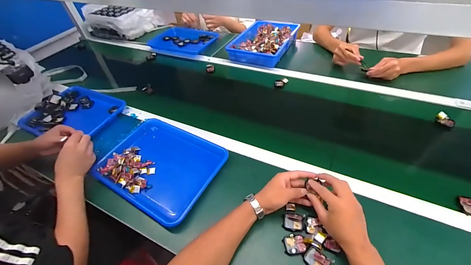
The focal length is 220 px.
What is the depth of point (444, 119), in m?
0.65
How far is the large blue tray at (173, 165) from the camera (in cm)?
64.0
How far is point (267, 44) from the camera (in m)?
1.05
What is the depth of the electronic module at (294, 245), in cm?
46.3
